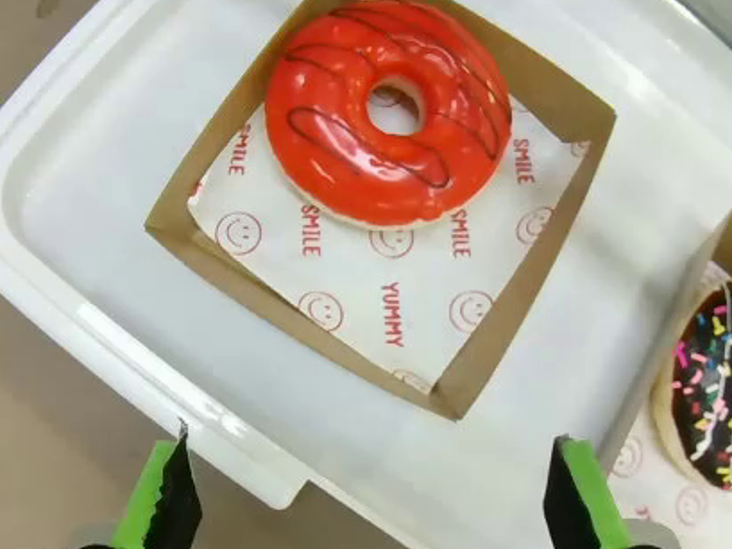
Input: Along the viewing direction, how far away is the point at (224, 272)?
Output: 0.234 meters
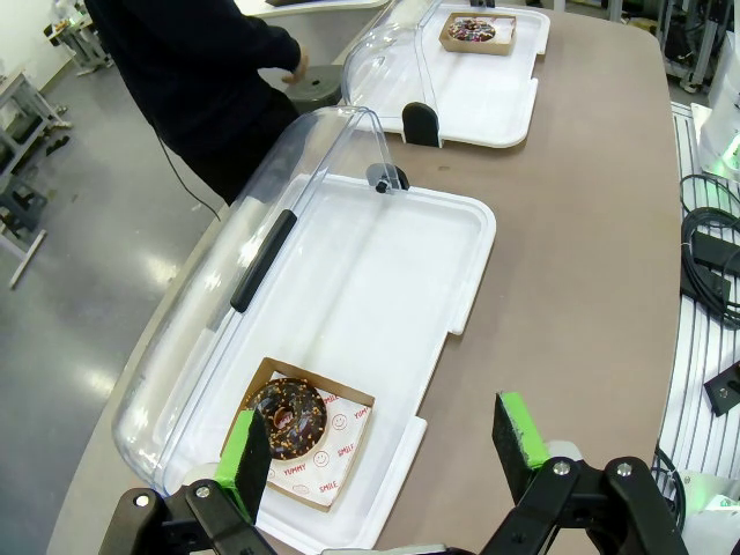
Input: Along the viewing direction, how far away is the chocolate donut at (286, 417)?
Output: 0.426 meters
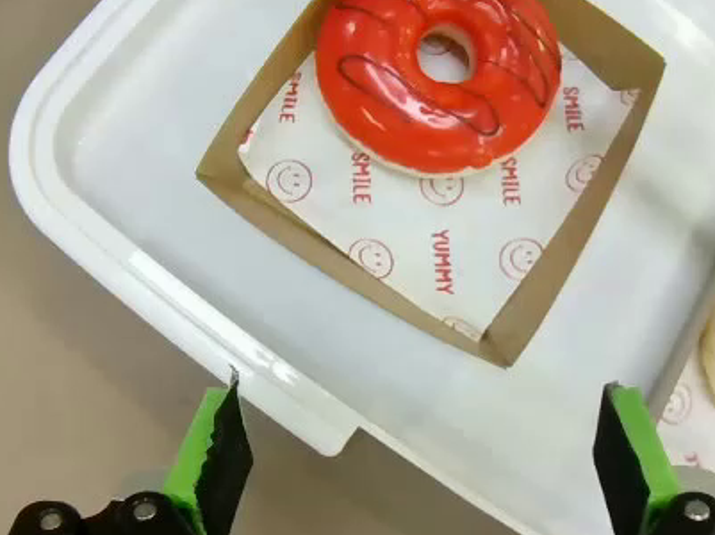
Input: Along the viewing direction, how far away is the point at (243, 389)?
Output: 0.219 meters
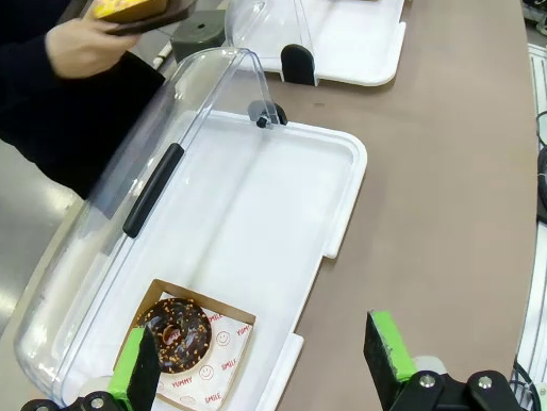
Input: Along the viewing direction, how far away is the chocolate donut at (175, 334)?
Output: 0.418 meters
